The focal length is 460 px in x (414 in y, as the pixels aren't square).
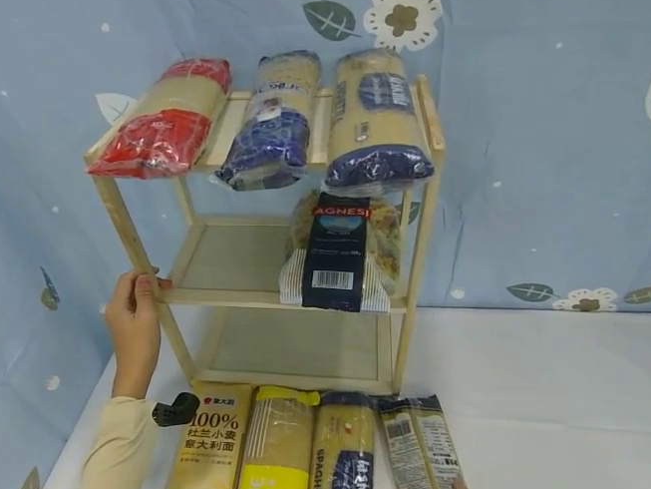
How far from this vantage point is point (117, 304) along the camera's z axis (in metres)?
0.489

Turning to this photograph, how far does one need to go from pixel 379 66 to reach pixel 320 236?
0.201m

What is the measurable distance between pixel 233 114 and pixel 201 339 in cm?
40.9

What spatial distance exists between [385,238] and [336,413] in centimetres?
26.5

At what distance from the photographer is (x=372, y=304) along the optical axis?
47.7 centimetres

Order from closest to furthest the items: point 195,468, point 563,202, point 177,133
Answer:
1. point 177,133
2. point 195,468
3. point 563,202

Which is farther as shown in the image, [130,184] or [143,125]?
[130,184]

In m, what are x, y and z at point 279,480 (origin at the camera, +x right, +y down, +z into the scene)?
(-0.055, 0.311, 0.533)

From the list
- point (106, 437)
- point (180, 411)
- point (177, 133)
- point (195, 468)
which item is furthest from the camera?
point (195, 468)

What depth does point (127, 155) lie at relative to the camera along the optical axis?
33.9 centimetres

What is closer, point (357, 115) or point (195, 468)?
point (357, 115)

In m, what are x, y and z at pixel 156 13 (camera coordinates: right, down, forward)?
(-0.189, -0.286, 0.515)

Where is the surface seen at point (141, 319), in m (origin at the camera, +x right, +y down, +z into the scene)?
(-0.198, 0.089, 0.480)

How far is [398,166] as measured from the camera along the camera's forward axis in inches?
12.87

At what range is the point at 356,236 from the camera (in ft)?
1.653

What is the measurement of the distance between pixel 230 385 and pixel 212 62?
1.539 feet

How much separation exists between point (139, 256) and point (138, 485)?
24.8 cm

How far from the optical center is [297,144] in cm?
34.3

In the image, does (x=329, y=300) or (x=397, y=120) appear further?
(x=329, y=300)

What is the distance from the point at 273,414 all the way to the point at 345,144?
1.371 ft

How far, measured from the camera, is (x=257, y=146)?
334mm

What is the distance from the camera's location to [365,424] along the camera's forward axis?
0.588 m

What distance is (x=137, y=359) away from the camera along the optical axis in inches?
17.99
